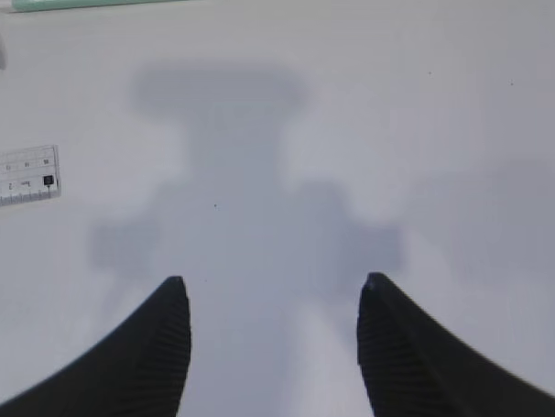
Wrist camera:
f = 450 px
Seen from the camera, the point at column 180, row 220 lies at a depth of 24.2 cm.
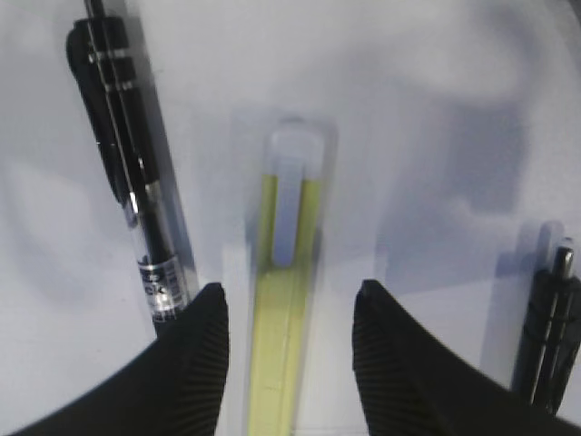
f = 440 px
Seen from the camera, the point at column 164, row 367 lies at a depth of 7.7 cm.
